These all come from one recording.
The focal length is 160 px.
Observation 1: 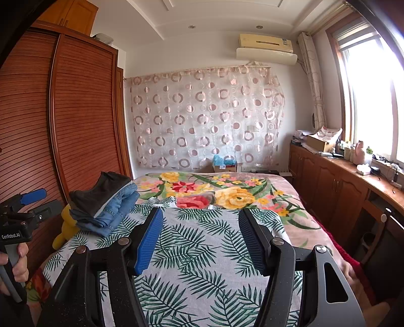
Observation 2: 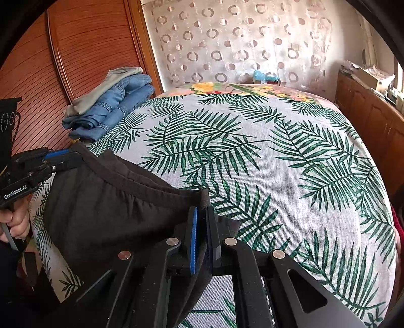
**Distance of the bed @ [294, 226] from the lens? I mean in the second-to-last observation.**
0.72 metres

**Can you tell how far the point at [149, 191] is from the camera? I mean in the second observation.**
0.15 metres

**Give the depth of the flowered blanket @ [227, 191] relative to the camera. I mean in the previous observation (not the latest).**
1.26 metres

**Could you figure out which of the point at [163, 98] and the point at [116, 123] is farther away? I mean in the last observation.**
the point at [163, 98]

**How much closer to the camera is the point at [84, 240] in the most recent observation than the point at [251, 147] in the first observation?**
1.96 metres

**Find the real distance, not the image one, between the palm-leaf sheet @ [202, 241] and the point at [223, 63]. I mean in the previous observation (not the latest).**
2.16 metres

